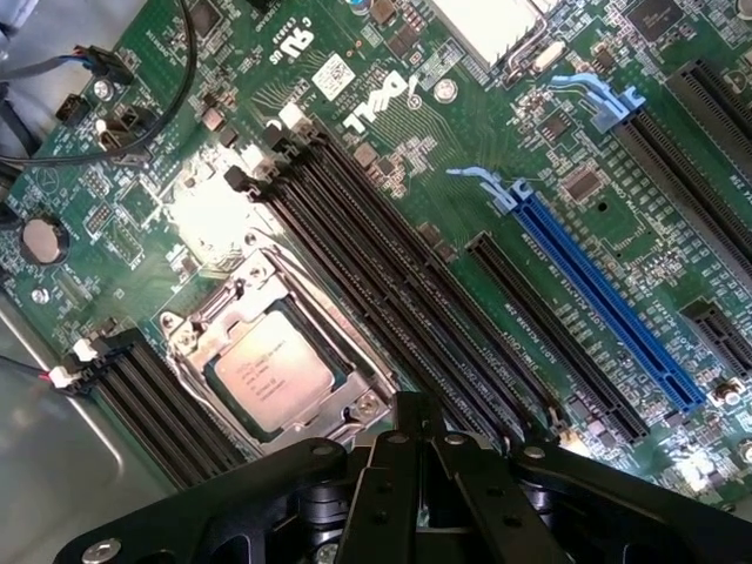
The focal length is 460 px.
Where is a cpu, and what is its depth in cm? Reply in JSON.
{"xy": [273, 373], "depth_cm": 18.7}
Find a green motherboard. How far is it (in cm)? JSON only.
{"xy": [470, 129], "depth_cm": 16.1}
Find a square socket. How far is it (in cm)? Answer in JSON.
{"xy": [217, 316], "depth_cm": 19.1}
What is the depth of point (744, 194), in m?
0.14
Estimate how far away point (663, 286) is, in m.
0.16
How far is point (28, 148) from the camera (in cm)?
22.2
